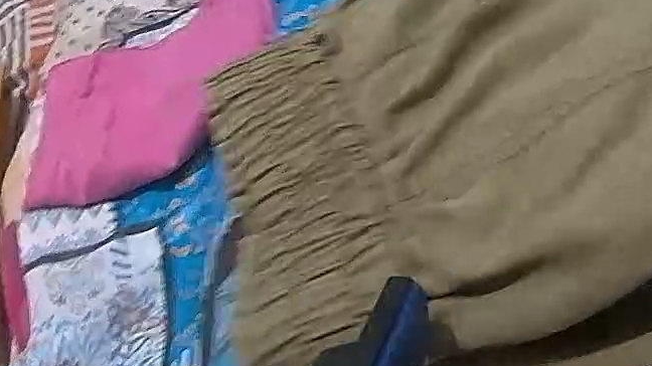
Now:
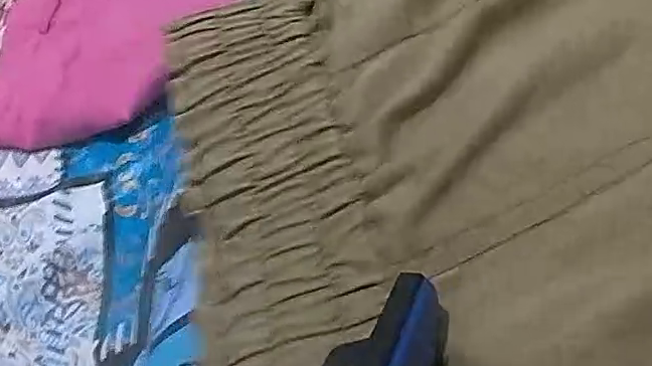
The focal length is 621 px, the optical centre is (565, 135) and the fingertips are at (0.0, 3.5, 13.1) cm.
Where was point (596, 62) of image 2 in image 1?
[585, 61]
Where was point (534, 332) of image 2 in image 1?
[541, 286]
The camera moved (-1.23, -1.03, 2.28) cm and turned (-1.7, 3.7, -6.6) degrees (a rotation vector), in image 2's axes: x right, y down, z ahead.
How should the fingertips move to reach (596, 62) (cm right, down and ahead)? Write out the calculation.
In image 1: (585, 61)
Lens distortion: small
Without the rotation = (585, 61) rotated by (1.7, -3.7, 6.6) degrees = (554, 43)
Parallax in x = 554 - 596 = -42 px
Pixels from centre = 554 - 565 = -11 px
Depth = (focal length · move right - pixels from centre · move ahead) / parallax = (621 · (-1.23) - (-11) · 2.28) / (-42) = (-763.83 - (-25.08)) / (-42) = -738.75 / (-42) = 17.6 cm
Right of the camera = (x - centre x) · depth / focal length = (596 - 565) · 17.6 / 621 = 0.9 cm
Down from the camera = (y - centre y) · depth / focal length = (62 - 135) · 17.6 / 621 = -2.1 cm
From the fingertips = (right, down, depth) - fingertips = (0.9, -2.1, 17.6) - (0.0, 3.5, 13.1) = (0.9, -5.6, 4.5) cm
Between the fingers? no
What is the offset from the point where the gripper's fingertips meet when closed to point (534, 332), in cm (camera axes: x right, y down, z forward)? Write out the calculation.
In image 1: (541, 286)
Lens distortion: small
Without the rotation = (541, 286) rotated by (1.7, -3.7, 6.6) degrees = (485, 261)
Parallax in y = 261 - 332 = -71 px
Pixels from centre = 261 - 135 = 126 px
Depth = (focal length · move down - pixels from centre · move ahead) / parallax = (621 · (-1.03) - 126 · 2.28) / (-71) = (-639.63 - 287.28) / (-71) = -926.91 / (-71) = 13.1 cm
Right of the camera ≈ -0.7 cm
Down from the camera ≈ 4.3 cm
From the fingertips = (right, down, depth) - fingertips = (-0.7, 4.3, 13.1) - (0.0, 3.5, 13.1) = (-0.7, 0.8, 0.0) cm
Between the fingers? yes
